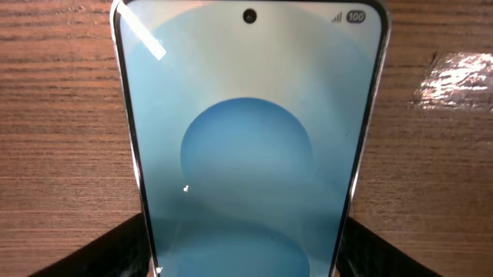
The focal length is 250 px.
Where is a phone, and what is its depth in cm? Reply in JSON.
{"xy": [250, 73], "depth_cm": 6.7}
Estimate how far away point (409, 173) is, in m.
0.09
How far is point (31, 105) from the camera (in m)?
0.08
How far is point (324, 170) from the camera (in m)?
0.08
